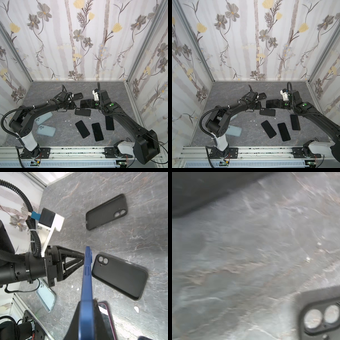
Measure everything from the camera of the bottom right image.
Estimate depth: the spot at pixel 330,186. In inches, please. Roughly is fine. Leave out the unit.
6
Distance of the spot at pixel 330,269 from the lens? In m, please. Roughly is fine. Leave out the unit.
0.15
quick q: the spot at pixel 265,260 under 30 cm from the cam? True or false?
True
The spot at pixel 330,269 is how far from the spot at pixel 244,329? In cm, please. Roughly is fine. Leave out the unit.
8
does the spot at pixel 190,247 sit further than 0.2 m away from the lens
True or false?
False
